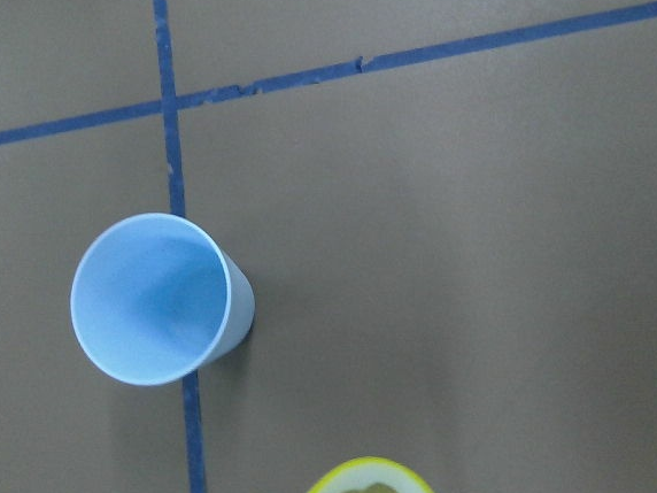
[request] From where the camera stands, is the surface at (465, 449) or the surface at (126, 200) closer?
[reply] surface at (465, 449)
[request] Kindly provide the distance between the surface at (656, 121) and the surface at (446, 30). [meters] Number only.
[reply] 0.13
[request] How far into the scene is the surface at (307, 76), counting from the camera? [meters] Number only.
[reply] 0.34
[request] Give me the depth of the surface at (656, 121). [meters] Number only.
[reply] 0.31
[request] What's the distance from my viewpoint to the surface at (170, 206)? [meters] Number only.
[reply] 0.34
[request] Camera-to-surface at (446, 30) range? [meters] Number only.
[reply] 0.33
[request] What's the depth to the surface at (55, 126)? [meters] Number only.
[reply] 0.36
